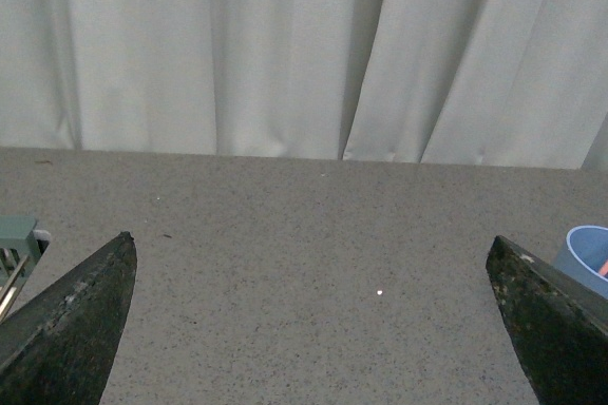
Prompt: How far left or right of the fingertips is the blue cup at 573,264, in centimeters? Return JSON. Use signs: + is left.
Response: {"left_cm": -24.9}

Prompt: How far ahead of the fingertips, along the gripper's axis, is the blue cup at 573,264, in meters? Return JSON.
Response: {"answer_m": 0.189}

